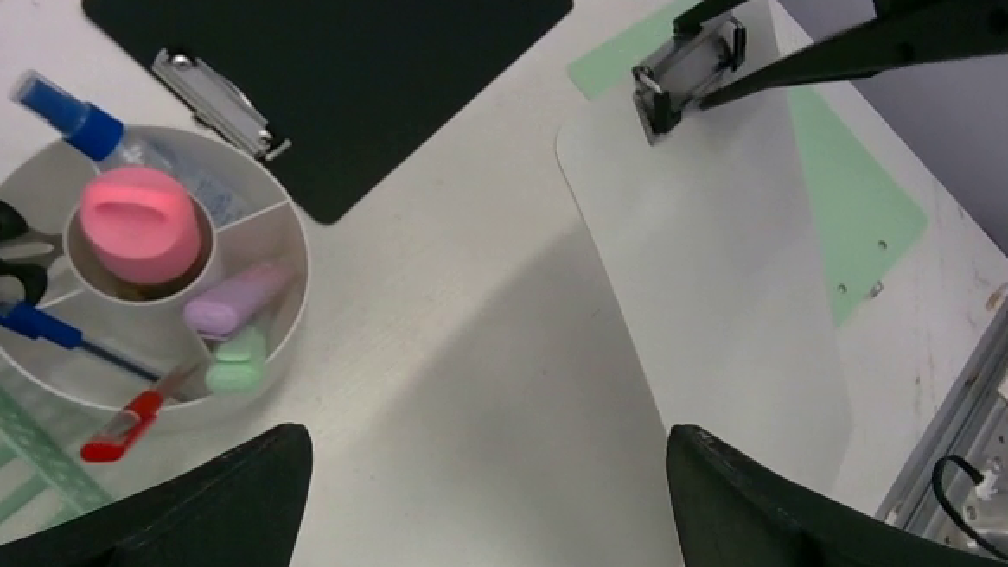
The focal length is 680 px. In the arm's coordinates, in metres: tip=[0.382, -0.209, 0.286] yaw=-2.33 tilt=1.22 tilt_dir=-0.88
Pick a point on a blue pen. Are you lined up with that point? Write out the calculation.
Blue pen: pixel (21, 318)
Going straight down, the gripper lands at: (356, 528)
Gap right in the picture ~ -0.158 m
Gap up in the picture ~ 0.076 m
Picture right, in the arm's axes = (cos(yaw), sin(yaw)) = (cos(-2.33), sin(-2.33)) = (-0.688, -0.725)
Picture up, in the arm's axes = (-sin(yaw), cos(yaw)) = (0.725, -0.688)
Move = gap right * picture right + gap up * picture up = -0.158 * (-0.688, -0.725) + 0.076 * (0.725, -0.688) = (0.164, 0.062) m
Goal = tip + move = (0.382, -0.209) + (0.164, 0.062) = (0.546, -0.147) m
Length of the move = sqrt(0.164**2 + 0.062**2) = 0.175 m
Lined up (within 0.02 m)? 0.175 >= 0.02, so no
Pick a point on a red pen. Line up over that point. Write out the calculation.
Red pen: pixel (125, 427)
Going straight down, the gripper lands at: (356, 528)
Gap right in the picture ~ -0.103 m
Gap up in the picture ~ 0.025 m
Picture right, in the arm's axes = (cos(yaw), sin(yaw)) = (cos(-2.33), sin(-2.33)) = (-0.688, -0.725)
Picture up, in the arm's axes = (-sin(yaw), cos(yaw)) = (0.725, -0.688)
Move = gap right * picture right + gap up * picture up = -0.103 * (-0.688, -0.725) + 0.025 * (0.725, -0.688) = (0.089, 0.057) m
Goal = tip + move = (0.382, -0.209) + (0.089, 0.057) = (0.471, -0.152) m
Length of the move = sqrt(0.089**2 + 0.057**2) = 0.106 m
Lined up already (within 0.02 m)? 0.106 >= 0.02, so no
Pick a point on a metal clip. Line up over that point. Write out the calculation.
Metal clip: pixel (222, 108)
Going straight down, the gripper lands at: (356, 528)
Gap right in the picture ~ -0.108 m
Gap up in the picture ~ 0.268 m
Picture right, in the arm's axes = (cos(yaw), sin(yaw)) = (cos(-2.33), sin(-2.33)) = (-0.688, -0.725)
Picture up, in the arm's axes = (-sin(yaw), cos(yaw)) = (0.725, -0.688)
Move = gap right * picture right + gap up * picture up = -0.108 * (-0.688, -0.725) + 0.268 * (0.725, -0.688) = (0.269, -0.106) m
Goal = tip + move = (0.382, -0.209) + (0.269, -0.106) = (0.651, -0.315) m
Length of the move = sqrt(0.269**2 + (-0.106)**2) = 0.289 m
Lined up already (within 0.02 m)? 0.289 >= 0.02, so no
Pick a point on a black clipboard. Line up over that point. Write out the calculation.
Black clipboard: pixel (357, 42)
Going straight down, the gripper lands at: (356, 528)
Gap right in the picture ~ -0.026 m
Gap up in the picture ~ 0.347 m
Picture right, in the arm's axes = (cos(yaw), sin(yaw)) = (cos(-2.33), sin(-2.33)) = (-0.688, -0.725)
Picture up, in the arm's axes = (-sin(yaw), cos(yaw)) = (0.725, -0.688)
Move = gap right * picture right + gap up * picture up = -0.026 * (-0.688, -0.725) + 0.347 * (0.725, -0.688) = (0.269, -0.220) m
Goal = tip + move = (0.382, -0.209) + (0.269, -0.220) = (0.651, -0.429) m
Length of the move = sqrt(0.269**2 + (-0.220)**2) = 0.348 m
Lined up already (within 0.02 m)? 0.348 >= 0.02, so no
